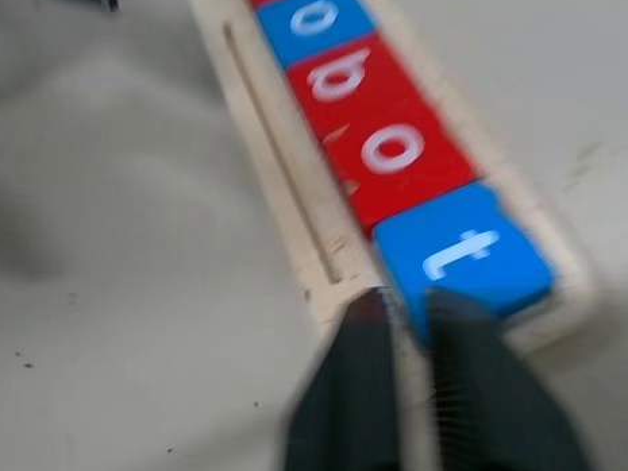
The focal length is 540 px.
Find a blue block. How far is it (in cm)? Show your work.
Pixel: (323, 16)
Opposite edges: (267, 40), (359, 0)
Size in the image = √((359 − 267)² + (40 − 0)²) = 100 px
Actual size ≈ 3.0 cm
Depth = focal length × actual size ÷ size in the image = 540 × 3.0 ÷ 100 = 16.2 cm
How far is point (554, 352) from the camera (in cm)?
11.2
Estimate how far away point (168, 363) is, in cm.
12.6
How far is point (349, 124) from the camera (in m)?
0.14
